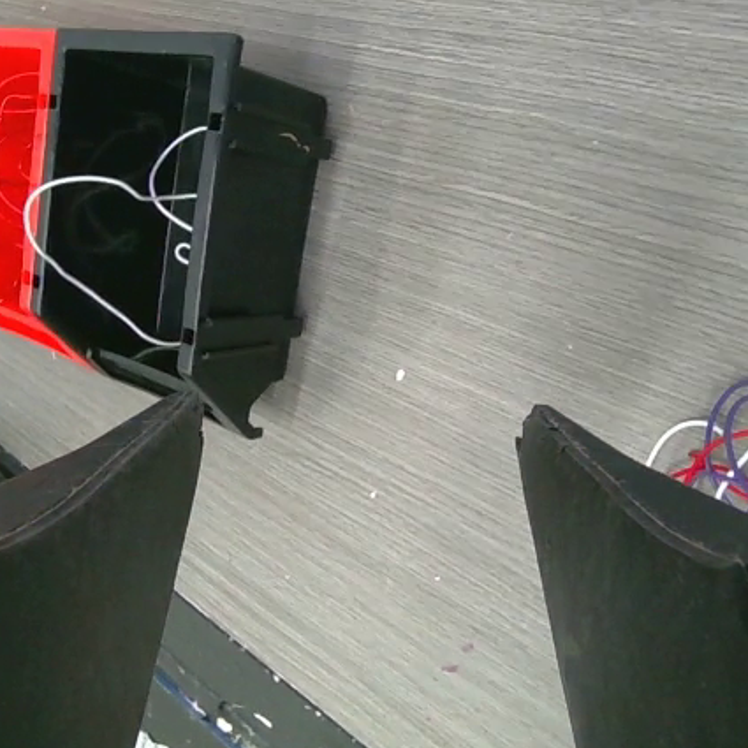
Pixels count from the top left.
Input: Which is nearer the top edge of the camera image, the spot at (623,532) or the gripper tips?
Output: The gripper tips are closer to the top edge than the spot at (623,532).
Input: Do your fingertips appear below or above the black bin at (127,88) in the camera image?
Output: The fingertips appear below the black bin at (127,88) in the camera image.
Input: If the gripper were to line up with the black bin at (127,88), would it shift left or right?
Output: Left, I think.
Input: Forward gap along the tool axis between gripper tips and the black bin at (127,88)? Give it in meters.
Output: 0.243m along the approach axis.
